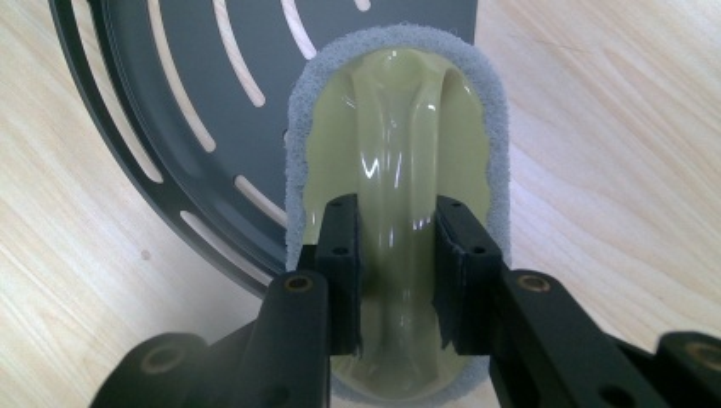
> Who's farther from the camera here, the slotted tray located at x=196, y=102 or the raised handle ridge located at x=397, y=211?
the slotted tray
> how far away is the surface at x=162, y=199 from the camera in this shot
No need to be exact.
19 cm
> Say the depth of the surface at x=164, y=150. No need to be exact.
22 cm
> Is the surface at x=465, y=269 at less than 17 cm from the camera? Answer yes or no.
yes
